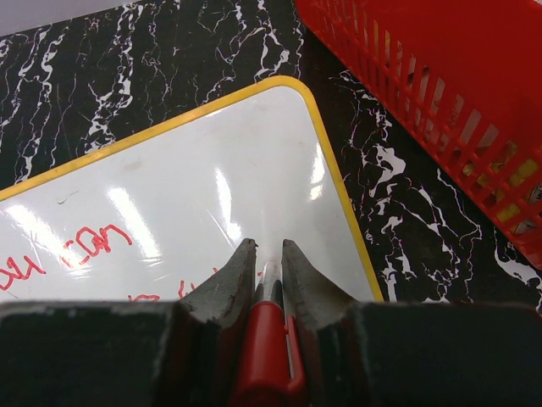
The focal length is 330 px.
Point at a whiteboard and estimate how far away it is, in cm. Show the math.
Pixel: (136, 220)
Edge pixels: (8, 189), (344, 189)
Span in pixels = 344 - 8 = 336 px
Real span ≈ 21.0 cm
Depth = focal length * real span / span in pixels = 330 * 21.0 / 336 = 20.6 cm
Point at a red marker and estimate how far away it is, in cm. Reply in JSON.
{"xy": [266, 383], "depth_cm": 6.2}
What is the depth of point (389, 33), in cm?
24.5
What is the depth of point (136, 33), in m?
0.490
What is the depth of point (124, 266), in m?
0.219
